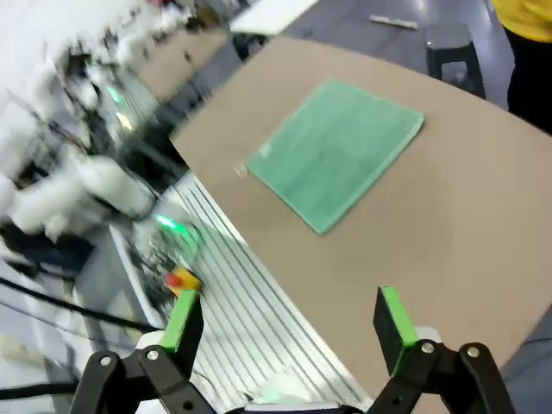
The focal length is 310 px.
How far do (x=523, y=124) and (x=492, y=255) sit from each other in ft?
0.962

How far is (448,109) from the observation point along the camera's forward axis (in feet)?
1.931

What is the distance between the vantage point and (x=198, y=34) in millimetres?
1902

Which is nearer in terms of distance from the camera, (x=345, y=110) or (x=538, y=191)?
(x=538, y=191)

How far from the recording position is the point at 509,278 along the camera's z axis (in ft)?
1.328

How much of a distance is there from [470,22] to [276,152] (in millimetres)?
2053

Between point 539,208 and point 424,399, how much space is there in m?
0.379

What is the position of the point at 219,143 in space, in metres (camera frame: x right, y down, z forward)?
(-0.178, -0.207, 0.937)

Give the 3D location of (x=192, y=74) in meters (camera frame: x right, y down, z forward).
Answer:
(-0.490, -0.788, 1.652)

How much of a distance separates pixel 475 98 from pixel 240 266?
73.5cm

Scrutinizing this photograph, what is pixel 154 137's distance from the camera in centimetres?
210.5

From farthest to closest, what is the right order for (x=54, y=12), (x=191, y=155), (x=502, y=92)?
(x=54, y=12)
(x=502, y=92)
(x=191, y=155)

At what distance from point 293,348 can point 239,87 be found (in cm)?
85.0

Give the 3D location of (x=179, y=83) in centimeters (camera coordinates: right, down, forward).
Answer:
(-56.9, -74.4, 166.3)

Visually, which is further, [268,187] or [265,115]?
[265,115]

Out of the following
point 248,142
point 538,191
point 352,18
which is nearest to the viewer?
point 538,191

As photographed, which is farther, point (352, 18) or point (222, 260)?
point (352, 18)

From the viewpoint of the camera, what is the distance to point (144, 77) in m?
2.092

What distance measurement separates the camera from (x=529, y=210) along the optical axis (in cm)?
42.5

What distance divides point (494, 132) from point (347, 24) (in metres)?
2.346

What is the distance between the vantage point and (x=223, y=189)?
0.832 meters

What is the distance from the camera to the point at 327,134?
731 millimetres

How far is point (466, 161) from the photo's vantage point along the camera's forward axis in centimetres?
52.4
